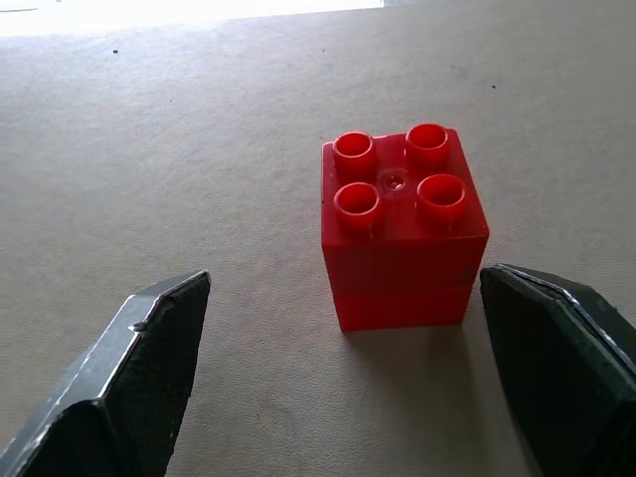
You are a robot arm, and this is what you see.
Which is the more distant of the spot at (198, 244) and the red cube near (402, 227)?
=> The spot at (198, 244) is the farther one.
Roughly how far is the spot at (462, 168) from the spot at (575, 92) in the actual scene in centimetres? Round it.
=> It comes to 11 centimetres.
The spot at (381, 100) and the spot at (554, 338): which of them is farther from the lens?
=> The spot at (381, 100) is the farther one.
